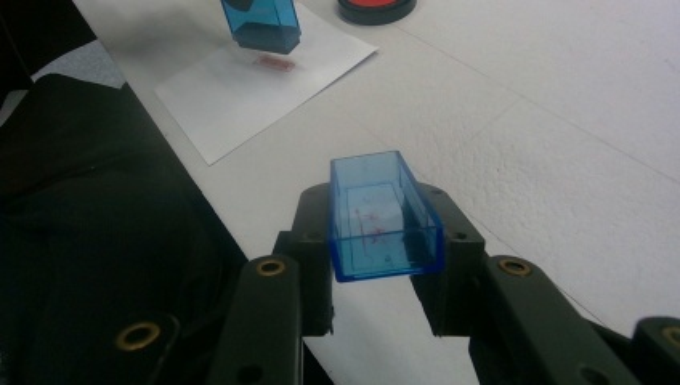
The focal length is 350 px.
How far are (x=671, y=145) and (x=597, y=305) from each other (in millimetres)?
111

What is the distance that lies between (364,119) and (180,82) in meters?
0.160

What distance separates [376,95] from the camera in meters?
0.246

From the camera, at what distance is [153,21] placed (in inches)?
13.37

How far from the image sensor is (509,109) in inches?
8.80

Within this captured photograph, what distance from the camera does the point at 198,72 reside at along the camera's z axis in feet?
0.943

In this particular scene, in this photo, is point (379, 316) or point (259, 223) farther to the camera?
point (259, 223)

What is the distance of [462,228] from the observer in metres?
0.079

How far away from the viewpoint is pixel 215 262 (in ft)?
0.773

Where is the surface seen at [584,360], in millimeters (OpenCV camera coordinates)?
(34, 24, 48)

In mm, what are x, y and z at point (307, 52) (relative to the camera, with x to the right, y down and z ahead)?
(-26, -113, 282)

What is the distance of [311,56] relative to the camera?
10.94 inches

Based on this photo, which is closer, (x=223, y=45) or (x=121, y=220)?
(x=121, y=220)

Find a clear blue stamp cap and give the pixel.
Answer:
(384, 217)

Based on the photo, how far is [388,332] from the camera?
0.164 m

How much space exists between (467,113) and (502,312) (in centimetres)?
18.8

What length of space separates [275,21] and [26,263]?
0.220 meters

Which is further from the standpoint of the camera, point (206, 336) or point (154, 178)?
point (154, 178)
